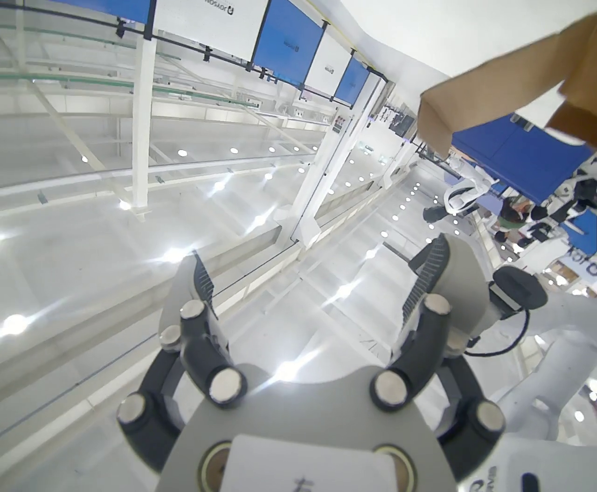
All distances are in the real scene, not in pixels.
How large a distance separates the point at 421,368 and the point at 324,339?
4735 millimetres

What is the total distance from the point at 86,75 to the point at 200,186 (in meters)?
2.73

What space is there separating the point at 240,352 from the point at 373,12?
14.736ft

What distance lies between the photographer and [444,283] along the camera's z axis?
0.08 metres

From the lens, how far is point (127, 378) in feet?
10.01

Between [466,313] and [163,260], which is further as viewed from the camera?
[163,260]

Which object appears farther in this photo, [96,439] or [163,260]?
[163,260]

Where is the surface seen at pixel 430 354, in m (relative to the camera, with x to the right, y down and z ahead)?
(0.035, 0.034, 0.063)

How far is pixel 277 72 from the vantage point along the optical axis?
3667mm

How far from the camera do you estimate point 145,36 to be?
7.231ft

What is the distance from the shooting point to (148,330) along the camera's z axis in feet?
11.75

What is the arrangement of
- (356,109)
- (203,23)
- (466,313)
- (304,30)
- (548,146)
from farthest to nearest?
(356,109), (304,30), (203,23), (548,146), (466,313)

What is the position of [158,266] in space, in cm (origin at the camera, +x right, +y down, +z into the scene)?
(-268.8, 54.4, 390.7)

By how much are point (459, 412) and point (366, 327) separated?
5226 millimetres

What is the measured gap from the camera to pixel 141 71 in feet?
7.92

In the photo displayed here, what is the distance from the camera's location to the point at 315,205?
5.82 m

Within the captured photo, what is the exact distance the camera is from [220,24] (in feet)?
8.60
